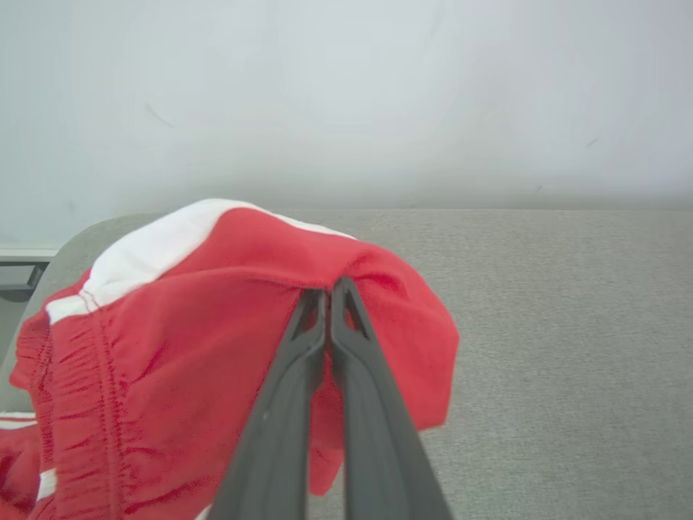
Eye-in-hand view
distance camera the spot at pixel (x=13, y=120)
Report lengths in millimetres. Answer in JSON.
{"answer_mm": 391}
distance camera the spot at pixel (x=347, y=70)
Report lengths in millimetres. Answer in JSON.
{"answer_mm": 358}
distance camera the spot at pixel (x=138, y=198)
Report lengths in millimetres. Answer in JSON.
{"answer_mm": 509}
distance camera the spot at pixel (x=591, y=432)
Report lengths in millimetres. Answer in JSON.
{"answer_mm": 252}
distance camera the spot at pixel (x=117, y=19)
Report lengths in millimetres. Answer in JSON.
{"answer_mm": 307}
distance camera the spot at pixel (x=491, y=458)
Report lengths in millimetres. Answer in JSON.
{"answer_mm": 239}
